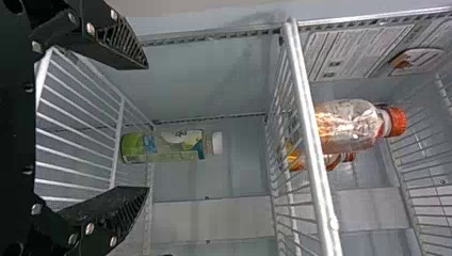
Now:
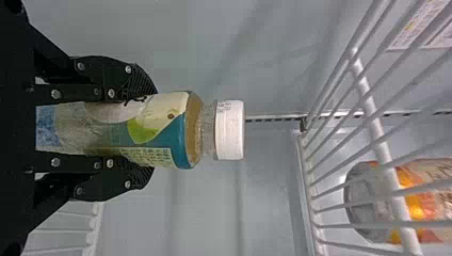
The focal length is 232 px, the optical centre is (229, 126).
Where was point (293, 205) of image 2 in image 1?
[262, 164]
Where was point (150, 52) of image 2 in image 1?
[181, 89]
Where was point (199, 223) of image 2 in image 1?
[208, 176]
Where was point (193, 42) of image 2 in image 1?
[202, 84]
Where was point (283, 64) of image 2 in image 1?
[247, 90]
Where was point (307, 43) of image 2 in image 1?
[256, 82]
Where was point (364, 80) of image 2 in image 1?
[277, 102]
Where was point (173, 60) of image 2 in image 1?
[192, 91]
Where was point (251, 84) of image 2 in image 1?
[232, 99]
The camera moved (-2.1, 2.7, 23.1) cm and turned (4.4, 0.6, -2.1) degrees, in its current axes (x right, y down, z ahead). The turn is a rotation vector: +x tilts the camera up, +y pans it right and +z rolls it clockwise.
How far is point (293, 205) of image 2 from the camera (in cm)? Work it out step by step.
In image 1: (262, 164)
Lens distortion: small
With the camera's turn undone = (262, 164) rotated by (-4.4, -0.6, 2.1) degrees = (258, 184)
Parallax in x = 258 − 293 = -35 px
Pixels from centre = 258 − 229 = 29 px
Depth = (focal length × move right − pixels from centre × move ahead) ÷ parallax = (232 × (-2.1) − 29 × 23.1) ÷ (-35) = (-487.2 − 669.9) ÷ (-35) = -1157.1 ÷ (-35) = 33.1 cm
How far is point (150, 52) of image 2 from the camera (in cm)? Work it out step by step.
In image 1: (181, 89)
Lens distortion: small
With the camera's turn undone = (181, 89) rotated by (-4.4, -0.6, 2.1) degrees = (180, 105)
Parallax in y = 105 − 52 = 53 px
Pixels from centre = 105 − 126 = -21 px
Depth = (focal length × move down − pixels from centre × move ahead) ÷ parallax = (232 × 2.7 − (-21) × 23.1) ÷ 53 = (626.4 − (-485.1)) ÷ 53 = 1111.5 ÷ 53 = 21.0 cm
